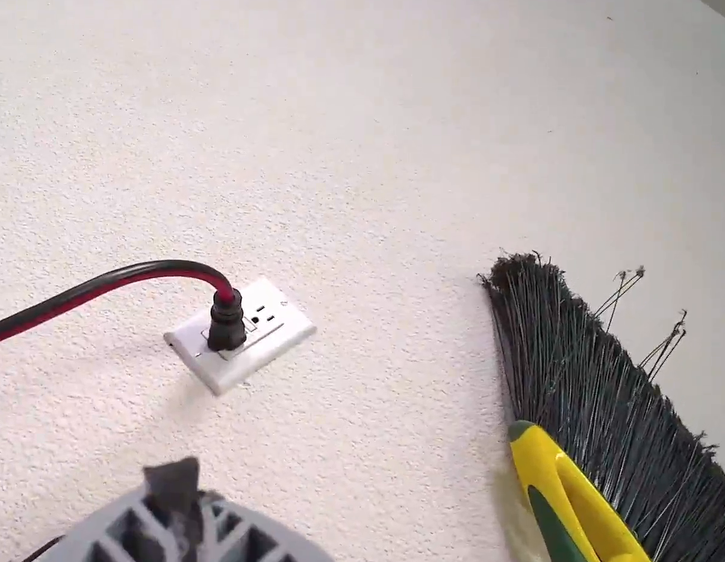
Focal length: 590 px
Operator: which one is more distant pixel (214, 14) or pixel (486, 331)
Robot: pixel (214, 14)
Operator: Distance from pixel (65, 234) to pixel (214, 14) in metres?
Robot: 0.470 m
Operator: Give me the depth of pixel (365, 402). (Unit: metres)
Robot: 0.471 m
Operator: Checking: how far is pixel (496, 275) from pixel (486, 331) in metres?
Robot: 0.064 m
